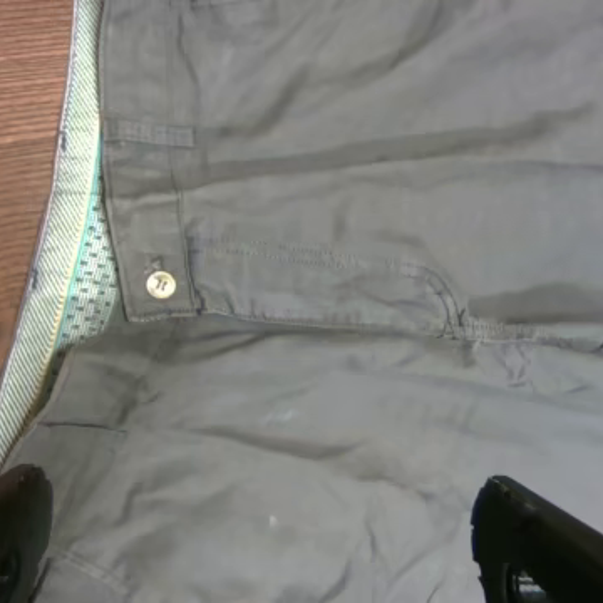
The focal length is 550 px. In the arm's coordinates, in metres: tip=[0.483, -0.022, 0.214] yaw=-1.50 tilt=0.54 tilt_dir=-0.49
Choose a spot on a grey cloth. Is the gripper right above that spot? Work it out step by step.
Grey cloth: at (429, 186)
Going straight down, the gripper lands at: (145, 361)
Gap right in the image ≈ 0.179 m
Gap up in the image ≈ 0.110 m
Image right, in the arm's axes = (cos(yaw), sin(yaw)) = (cos(-1.50), sin(-1.50)) = (0.071, -0.997)
Image up, in the arm's axes = (-sin(yaw), cos(yaw)) = (0.997, 0.071)
Move = gap right * image right + gap up * image up = 0.179 * (0.071, -0.997) + 0.110 * (0.997, 0.071) = (0.122, -0.171) m
New position = tip + move = (0.483, -0.022) + (0.122, -0.171) = (0.605, -0.193) m
Length of the move = sqrt(0.122^2 + (-0.171)^2) = 0.210 m
Lined up (within 0.02 m)? 0.210 >= 0.02, so no
